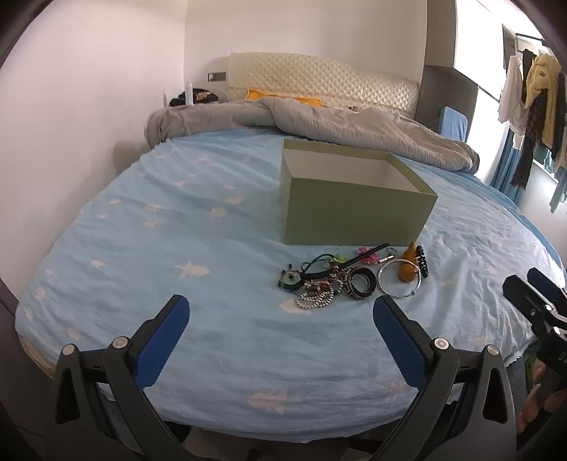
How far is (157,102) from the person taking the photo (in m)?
1.223

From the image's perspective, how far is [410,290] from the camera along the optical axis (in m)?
0.256

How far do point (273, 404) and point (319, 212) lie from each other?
23.3cm

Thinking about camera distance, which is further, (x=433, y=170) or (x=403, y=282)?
(x=433, y=170)

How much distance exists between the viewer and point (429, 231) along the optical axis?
0.378 metres

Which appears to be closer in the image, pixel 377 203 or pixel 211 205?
pixel 377 203

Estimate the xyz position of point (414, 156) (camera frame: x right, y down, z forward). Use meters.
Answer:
(0.547, -0.315, 0.732)

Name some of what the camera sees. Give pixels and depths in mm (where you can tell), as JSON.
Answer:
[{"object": "black patterned bangle", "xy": [360, 283]}, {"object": "olive-green open cardboard box", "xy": [351, 213], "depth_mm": 288}, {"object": "silver bead strand", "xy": [314, 298]}]

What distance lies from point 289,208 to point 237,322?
6.06 inches

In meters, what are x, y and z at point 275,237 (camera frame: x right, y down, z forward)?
(-0.008, 0.006, 0.327)

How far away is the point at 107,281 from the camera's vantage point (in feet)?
0.738

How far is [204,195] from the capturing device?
0.415 meters

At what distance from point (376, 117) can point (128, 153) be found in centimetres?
143.8

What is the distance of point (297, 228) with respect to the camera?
0.990 ft

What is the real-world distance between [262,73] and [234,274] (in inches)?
71.36

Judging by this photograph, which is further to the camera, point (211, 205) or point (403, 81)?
point (403, 81)

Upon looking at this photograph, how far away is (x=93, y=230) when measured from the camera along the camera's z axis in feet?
1.003

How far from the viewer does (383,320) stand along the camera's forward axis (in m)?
0.090
